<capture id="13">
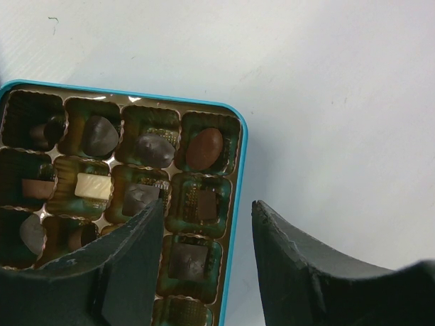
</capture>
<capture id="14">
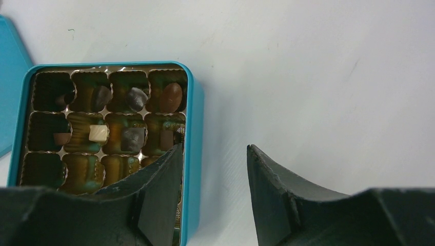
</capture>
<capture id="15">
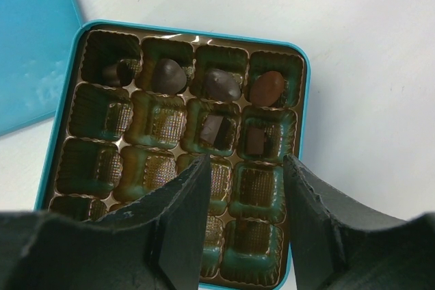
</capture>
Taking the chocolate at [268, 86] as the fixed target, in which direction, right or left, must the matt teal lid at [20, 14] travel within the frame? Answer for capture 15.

right

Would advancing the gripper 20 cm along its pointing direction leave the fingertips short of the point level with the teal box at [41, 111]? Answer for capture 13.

no

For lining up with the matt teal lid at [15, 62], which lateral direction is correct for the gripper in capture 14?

left

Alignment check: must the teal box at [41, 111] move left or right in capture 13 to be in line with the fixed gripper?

right

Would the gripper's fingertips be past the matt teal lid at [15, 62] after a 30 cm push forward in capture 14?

yes

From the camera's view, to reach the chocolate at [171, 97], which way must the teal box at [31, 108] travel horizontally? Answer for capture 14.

right

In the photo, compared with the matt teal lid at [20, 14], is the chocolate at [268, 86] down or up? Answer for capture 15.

down

